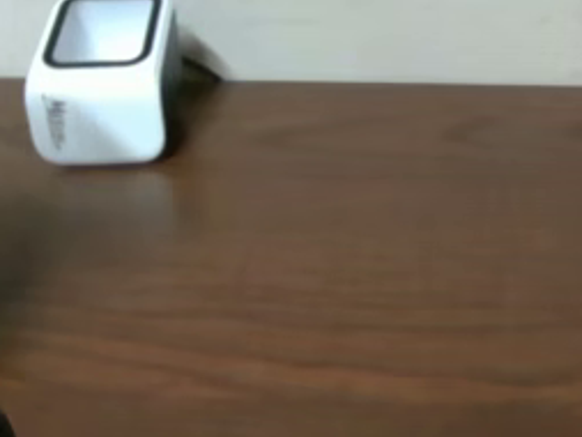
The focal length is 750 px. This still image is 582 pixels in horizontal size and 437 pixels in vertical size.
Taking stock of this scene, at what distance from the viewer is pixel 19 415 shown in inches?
13.23

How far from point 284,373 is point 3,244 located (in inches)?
7.97

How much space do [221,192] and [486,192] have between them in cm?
16.5

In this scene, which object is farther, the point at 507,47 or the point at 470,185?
the point at 507,47

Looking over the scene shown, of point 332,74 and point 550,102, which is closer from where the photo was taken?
point 550,102

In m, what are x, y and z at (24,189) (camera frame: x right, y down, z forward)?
(-0.169, -0.019, 0.503)

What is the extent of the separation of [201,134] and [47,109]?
0.107 metres

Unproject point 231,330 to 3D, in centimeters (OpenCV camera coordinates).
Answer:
(-2.7, 5.4, 36.8)

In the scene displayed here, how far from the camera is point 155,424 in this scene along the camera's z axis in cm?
32.3

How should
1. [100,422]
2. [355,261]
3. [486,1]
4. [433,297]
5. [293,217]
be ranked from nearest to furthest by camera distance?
[100,422], [433,297], [355,261], [293,217], [486,1]

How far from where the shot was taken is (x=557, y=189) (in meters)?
0.445

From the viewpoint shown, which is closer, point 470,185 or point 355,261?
point 355,261

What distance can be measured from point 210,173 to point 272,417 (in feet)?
0.716

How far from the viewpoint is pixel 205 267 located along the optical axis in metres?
0.413

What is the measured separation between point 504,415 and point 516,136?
256mm

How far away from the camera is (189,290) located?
0.397m

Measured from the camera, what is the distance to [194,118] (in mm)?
575

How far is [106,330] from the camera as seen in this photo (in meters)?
0.377

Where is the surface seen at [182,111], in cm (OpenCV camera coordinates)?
(-8.0, -8.2, 58.4)

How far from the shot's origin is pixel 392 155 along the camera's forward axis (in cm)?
50.0

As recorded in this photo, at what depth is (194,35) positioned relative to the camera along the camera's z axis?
0.613 m

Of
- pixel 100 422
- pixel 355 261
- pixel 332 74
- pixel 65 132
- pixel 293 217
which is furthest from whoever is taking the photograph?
pixel 332 74

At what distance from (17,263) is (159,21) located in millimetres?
191
